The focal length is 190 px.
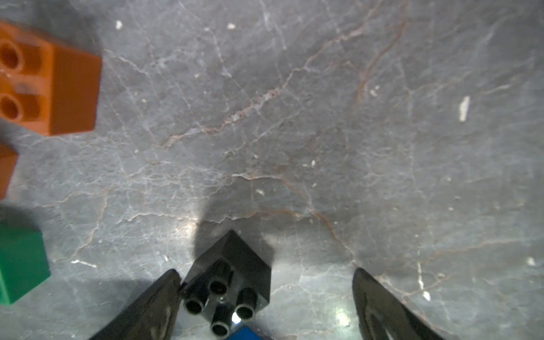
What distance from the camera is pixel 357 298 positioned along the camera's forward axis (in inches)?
3.56

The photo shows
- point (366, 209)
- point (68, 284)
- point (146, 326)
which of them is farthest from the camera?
point (68, 284)

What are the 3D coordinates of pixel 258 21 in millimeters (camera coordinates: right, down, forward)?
(-3, -54, 74)

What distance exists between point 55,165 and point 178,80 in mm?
80

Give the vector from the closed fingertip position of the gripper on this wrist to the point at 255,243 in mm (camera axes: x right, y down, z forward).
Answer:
(-6, -14, 6)

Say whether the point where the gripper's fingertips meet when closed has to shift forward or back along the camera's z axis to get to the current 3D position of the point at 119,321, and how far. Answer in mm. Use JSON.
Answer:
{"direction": "back", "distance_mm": 32}

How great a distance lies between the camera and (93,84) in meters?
0.082

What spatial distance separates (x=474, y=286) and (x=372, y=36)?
0.415 ft

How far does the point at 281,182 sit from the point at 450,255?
0.300 feet

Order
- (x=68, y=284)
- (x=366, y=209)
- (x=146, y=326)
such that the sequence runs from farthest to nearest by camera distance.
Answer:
(x=68, y=284) > (x=366, y=209) > (x=146, y=326)

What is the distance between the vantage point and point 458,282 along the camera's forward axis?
0.098m

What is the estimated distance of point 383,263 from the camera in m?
0.099

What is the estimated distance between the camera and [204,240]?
0.338ft

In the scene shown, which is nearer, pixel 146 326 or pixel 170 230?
pixel 146 326

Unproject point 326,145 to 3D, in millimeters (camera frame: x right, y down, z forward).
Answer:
(27, -10, 85)

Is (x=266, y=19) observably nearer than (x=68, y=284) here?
Yes

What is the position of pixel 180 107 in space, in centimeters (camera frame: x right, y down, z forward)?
(-3.9, -2.6, 8.5)

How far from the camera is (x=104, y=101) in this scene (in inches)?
3.41

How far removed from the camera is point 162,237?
0.342 ft

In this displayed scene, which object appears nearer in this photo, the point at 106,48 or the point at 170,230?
the point at 106,48

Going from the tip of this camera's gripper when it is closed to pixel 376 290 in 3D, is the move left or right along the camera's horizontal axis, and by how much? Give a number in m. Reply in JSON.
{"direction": "right", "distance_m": 0.044}

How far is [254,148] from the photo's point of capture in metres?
0.088

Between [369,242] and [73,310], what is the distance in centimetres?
18.9

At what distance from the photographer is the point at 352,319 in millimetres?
110

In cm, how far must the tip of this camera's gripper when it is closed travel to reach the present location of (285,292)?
2.2

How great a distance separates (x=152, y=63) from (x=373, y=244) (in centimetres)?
12.9

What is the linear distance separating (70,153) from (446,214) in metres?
0.185
